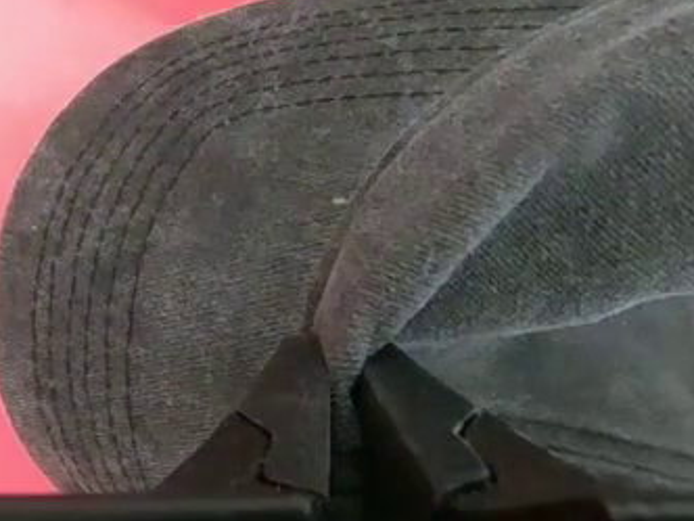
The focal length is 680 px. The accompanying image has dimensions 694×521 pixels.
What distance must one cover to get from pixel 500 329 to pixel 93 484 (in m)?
0.08

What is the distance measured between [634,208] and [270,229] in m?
0.06

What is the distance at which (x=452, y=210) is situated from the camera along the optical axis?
9.7 cm

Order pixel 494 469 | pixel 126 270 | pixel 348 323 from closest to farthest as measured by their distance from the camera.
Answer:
1. pixel 494 469
2. pixel 348 323
3. pixel 126 270

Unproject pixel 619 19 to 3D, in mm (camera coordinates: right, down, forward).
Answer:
(42, -37, 109)

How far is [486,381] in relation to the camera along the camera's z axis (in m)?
0.15

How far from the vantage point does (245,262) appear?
4.44 inches

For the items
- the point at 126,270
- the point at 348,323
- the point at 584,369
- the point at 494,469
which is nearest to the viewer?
the point at 494,469

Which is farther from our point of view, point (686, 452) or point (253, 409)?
point (686, 452)

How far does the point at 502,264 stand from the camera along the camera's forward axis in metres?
0.11

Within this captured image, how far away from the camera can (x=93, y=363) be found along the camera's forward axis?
0.12 m

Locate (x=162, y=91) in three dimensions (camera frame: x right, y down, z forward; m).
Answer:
(-0.036, -0.033, 0.128)

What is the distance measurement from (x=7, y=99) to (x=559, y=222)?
14.8 cm

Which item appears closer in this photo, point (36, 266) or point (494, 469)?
point (494, 469)

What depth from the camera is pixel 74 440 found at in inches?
4.93

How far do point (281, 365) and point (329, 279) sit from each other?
0.02 meters

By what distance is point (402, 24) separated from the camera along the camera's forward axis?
0.387 ft

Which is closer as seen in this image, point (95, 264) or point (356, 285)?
point (356, 285)

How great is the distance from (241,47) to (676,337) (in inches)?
4.62

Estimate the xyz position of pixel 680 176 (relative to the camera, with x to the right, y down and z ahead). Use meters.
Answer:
(0.048, -0.012, 0.105)

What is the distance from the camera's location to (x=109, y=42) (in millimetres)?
189

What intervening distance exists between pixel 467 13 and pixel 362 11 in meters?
0.02

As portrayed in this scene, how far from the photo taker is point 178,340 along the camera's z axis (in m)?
0.12
